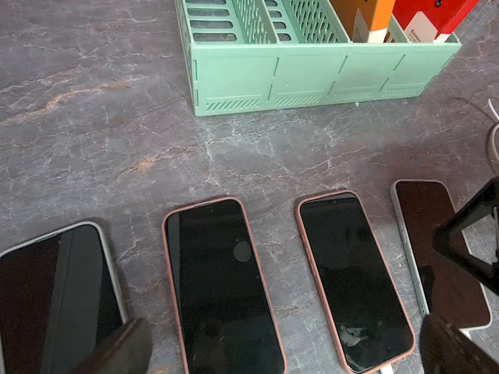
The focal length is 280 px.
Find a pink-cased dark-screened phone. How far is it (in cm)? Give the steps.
Pixel: (211, 331)
Endpoints: (176, 318), (268, 295)
Apparent size = sqrt((268 - 176)^2 + (318 - 295)^2) = 95 px
Physical size ≈ 7.3 cm
Distance from the camera = focal length * physical size / apparent size = 280 * 7.3 / 95 = 21.5 cm
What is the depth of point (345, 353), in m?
0.235
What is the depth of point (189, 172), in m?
0.286
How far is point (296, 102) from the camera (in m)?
0.349
